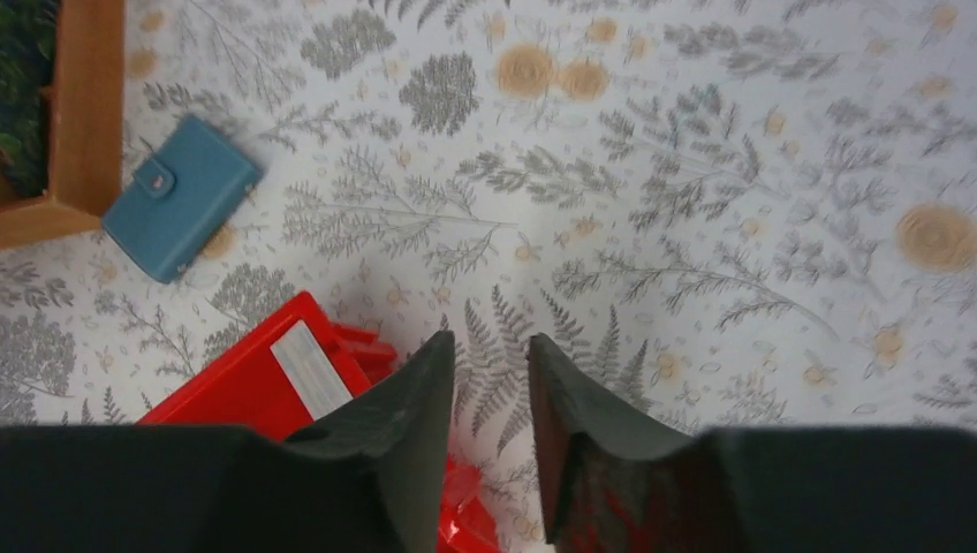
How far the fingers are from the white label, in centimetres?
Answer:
12.8
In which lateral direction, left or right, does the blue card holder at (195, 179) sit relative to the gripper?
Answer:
left
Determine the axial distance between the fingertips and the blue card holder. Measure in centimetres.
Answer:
19.5
